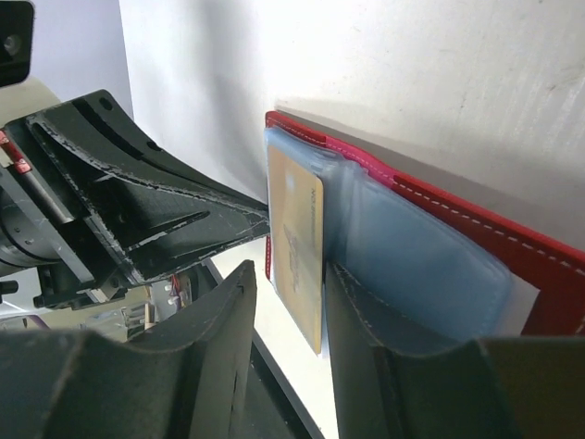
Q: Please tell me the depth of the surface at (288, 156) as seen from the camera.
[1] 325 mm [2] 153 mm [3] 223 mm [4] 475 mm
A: [2]
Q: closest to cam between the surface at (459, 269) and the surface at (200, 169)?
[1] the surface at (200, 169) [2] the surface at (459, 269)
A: [2]
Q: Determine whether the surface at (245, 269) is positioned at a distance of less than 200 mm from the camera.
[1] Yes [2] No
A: [1]
